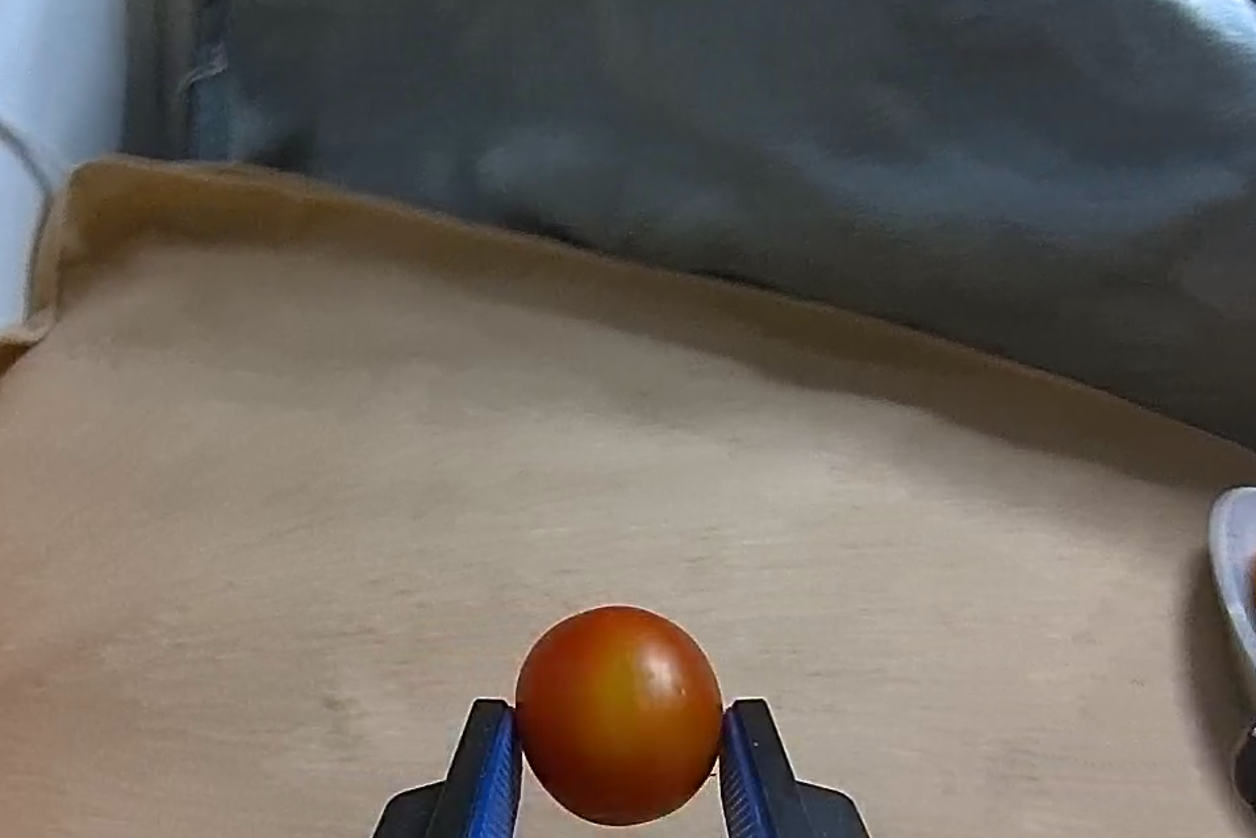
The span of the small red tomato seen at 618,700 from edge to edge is 2.9 cm.
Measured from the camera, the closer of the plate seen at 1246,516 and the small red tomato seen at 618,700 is the small red tomato.
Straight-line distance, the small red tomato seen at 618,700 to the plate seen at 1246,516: 30.7 cm.
